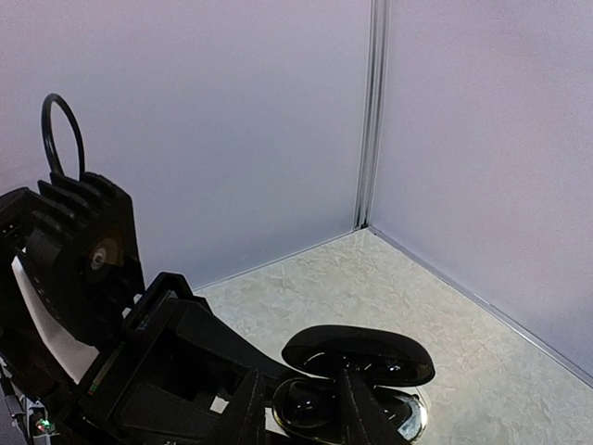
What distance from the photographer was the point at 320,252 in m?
0.723

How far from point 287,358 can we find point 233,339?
0.103 feet

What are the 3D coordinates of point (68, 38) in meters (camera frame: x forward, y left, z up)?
(0.330, 0.344, 0.274)

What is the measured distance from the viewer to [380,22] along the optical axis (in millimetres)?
604

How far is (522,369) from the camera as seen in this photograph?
414 millimetres

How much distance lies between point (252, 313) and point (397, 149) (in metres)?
0.484

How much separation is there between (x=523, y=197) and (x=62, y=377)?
2.127 feet

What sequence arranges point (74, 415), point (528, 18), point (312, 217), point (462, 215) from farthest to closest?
point (312, 217) > point (462, 215) > point (528, 18) > point (74, 415)

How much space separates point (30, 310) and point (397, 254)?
2.350 ft

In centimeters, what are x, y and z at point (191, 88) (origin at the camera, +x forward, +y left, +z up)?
(48.4, 18.1, 22.5)

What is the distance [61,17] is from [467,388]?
2.769ft

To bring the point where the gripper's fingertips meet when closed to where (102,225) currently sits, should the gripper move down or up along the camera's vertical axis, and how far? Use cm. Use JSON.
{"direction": "up", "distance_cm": 5.2}

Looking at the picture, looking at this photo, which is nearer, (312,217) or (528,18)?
(528,18)

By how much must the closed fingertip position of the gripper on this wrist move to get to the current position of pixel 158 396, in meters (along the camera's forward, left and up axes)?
(0.007, 0.054, -0.014)

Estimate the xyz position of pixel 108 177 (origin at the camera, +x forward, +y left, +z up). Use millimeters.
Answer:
(466, 319, 74)

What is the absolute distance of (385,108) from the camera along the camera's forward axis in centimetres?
69.4

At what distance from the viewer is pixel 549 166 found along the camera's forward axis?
1.343 ft

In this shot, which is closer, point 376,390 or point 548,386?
point 376,390

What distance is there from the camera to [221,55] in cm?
48.5

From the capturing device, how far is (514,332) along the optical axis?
1.603 feet

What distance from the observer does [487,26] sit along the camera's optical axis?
0.420m

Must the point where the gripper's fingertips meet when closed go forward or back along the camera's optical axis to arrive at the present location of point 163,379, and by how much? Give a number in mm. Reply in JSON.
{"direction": "forward", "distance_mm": 27}

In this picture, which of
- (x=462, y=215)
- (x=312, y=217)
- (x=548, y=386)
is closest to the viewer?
(x=548, y=386)

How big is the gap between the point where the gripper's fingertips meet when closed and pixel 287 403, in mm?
11

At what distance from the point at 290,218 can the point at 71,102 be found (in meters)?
0.520

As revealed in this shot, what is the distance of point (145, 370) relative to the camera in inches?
4.38
